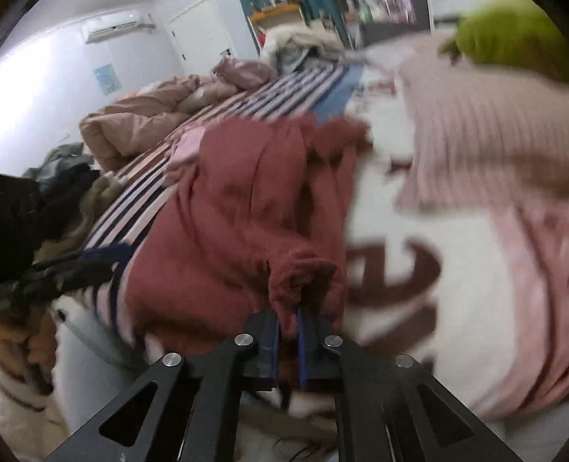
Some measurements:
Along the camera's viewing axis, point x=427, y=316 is 0.098m out.
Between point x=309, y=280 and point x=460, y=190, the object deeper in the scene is point x=460, y=190.
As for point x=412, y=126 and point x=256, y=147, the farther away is point x=412, y=126.
